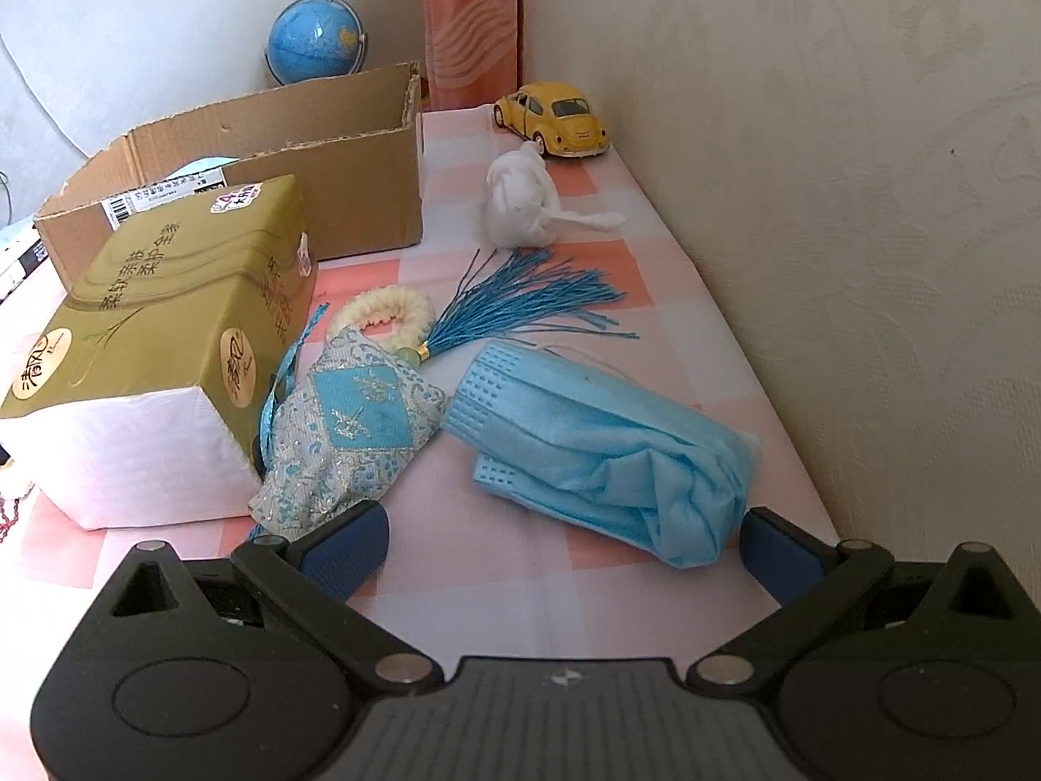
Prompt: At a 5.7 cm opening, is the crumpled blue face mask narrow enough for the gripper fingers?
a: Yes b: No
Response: a

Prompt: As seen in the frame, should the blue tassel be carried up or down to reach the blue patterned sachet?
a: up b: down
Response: b

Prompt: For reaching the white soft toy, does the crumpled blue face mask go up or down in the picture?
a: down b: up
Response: b

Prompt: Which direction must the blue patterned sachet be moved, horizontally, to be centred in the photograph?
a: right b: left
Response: a

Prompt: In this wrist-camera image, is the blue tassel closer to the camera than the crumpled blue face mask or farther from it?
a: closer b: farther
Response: b

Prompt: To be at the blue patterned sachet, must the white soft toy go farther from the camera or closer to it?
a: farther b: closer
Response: b

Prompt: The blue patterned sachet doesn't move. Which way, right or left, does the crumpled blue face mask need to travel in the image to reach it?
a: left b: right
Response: a

